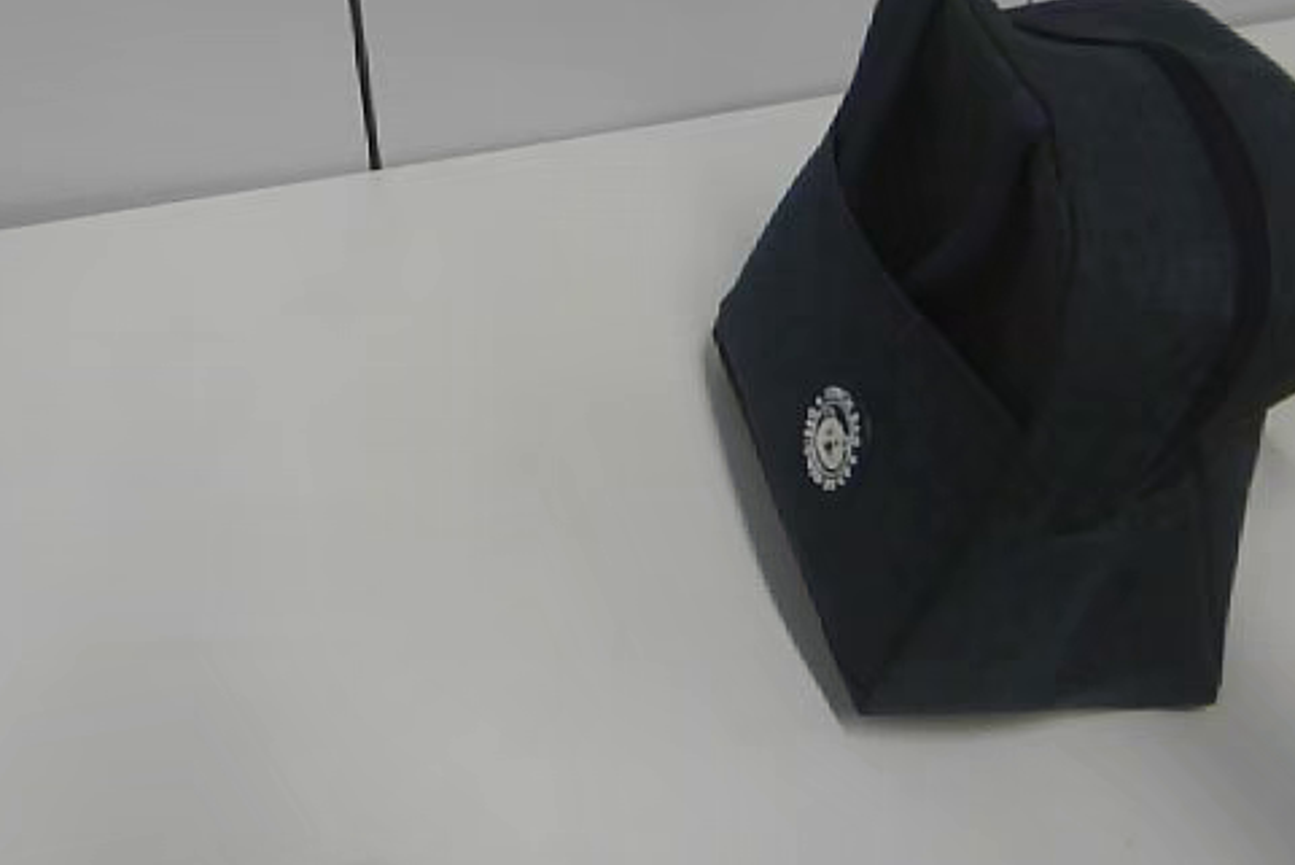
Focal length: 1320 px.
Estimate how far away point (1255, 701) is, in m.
0.431
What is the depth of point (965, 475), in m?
0.381
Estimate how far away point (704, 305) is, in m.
0.596
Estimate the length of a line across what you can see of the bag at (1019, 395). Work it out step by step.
Real size ≈ 24.6 cm
Edges: (863, 718), (1205, 12)
Apparent size = √((1205 − 863)² + (718 − 12)²) = 784 px
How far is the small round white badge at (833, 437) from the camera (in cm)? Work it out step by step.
Real size ≈ 3.5 cm
Edges: (833, 386), (833, 491)
Apparent size = 491 − 386 = 105 px
Distance from the camera = focal length × real size / apparent size = 1320 × 3.5 / 105 = 44.0 cm
